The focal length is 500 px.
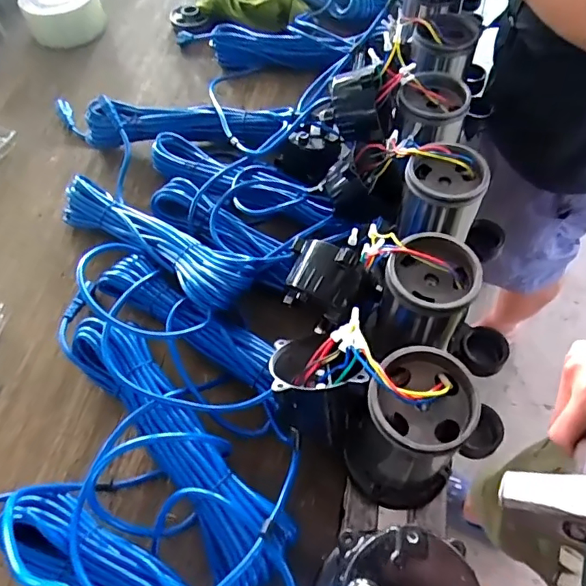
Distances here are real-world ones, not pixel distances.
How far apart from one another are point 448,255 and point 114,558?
1.445 ft

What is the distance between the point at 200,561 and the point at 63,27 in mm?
1030

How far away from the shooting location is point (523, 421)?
1414 mm

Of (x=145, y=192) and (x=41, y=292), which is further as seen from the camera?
(x=145, y=192)

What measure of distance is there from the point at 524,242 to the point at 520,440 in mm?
652

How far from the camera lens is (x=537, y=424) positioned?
4.623 ft

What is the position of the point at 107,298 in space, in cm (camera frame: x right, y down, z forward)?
(-24.7, 0.7, 68.0)

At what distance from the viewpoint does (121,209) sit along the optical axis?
0.721m

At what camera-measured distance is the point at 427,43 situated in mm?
681

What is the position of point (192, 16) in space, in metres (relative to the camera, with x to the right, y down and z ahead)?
(-0.213, -0.586, 1.055)

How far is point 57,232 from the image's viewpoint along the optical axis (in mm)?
782

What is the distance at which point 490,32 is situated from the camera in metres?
0.892

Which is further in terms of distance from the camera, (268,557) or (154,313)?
(154,313)

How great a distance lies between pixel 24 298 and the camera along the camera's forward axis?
2.299 ft

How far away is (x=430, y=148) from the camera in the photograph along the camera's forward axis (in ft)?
1.839

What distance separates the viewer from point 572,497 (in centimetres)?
31.6

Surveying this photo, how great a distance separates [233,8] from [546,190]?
720mm

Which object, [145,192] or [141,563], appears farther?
[145,192]

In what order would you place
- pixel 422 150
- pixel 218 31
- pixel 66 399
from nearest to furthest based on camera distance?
pixel 422 150, pixel 66 399, pixel 218 31

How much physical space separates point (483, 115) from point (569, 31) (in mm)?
203

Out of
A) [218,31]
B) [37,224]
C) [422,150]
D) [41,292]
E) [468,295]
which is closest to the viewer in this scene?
[468,295]

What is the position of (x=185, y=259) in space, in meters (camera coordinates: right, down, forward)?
(-0.135, -0.043, 0.638)

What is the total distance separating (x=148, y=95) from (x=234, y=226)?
42.1 centimetres
